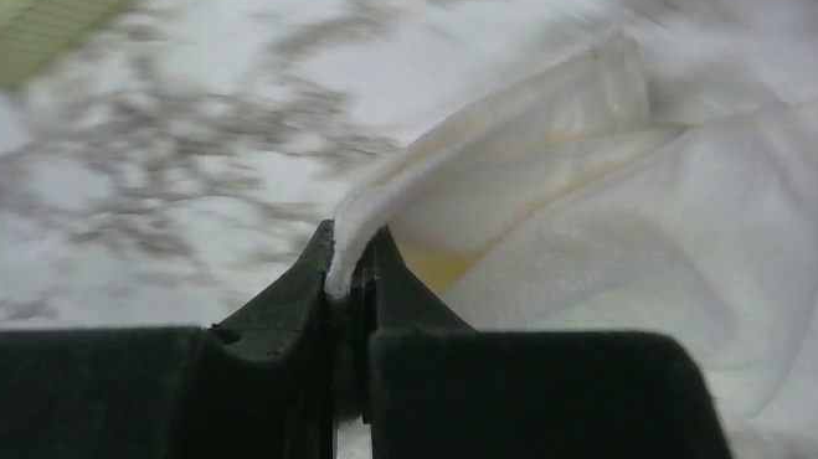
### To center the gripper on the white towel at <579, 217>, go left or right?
right

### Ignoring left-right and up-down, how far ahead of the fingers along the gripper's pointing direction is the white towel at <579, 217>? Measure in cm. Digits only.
7.8

